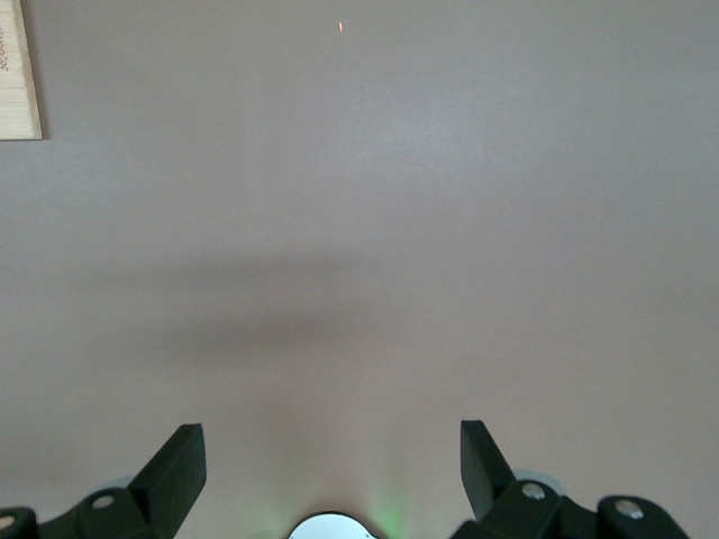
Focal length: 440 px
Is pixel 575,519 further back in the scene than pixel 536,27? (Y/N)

N.

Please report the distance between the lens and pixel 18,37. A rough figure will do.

The z-distance from the camera to pixel 18,37 is 56cm.

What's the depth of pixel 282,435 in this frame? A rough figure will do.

The camera is separated from pixel 282,435 by 68cm.

